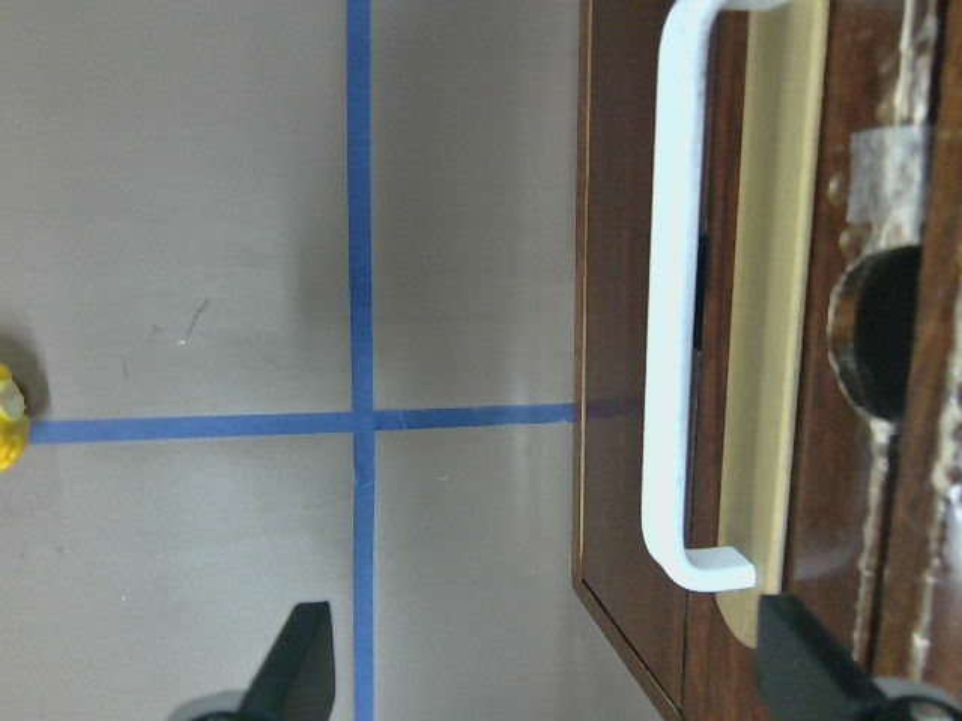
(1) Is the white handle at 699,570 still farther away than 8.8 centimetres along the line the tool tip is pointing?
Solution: No
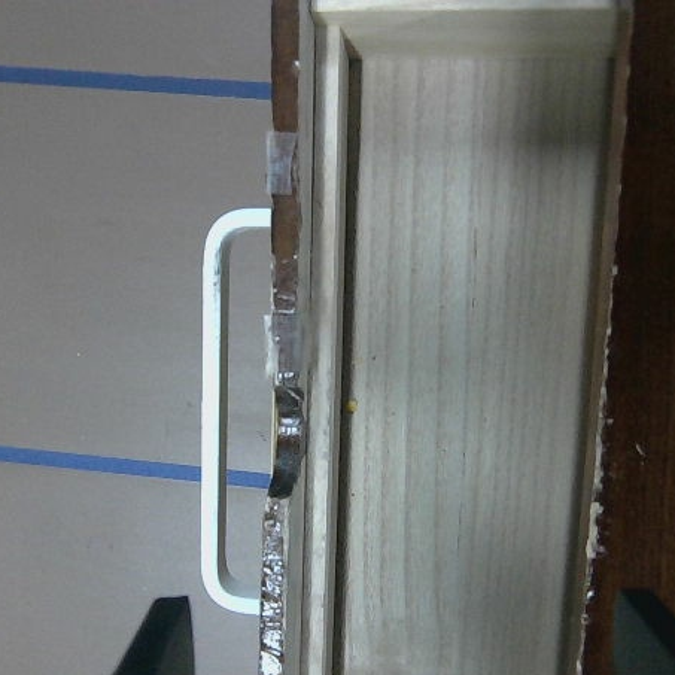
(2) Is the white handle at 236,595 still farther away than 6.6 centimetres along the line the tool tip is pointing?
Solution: Yes
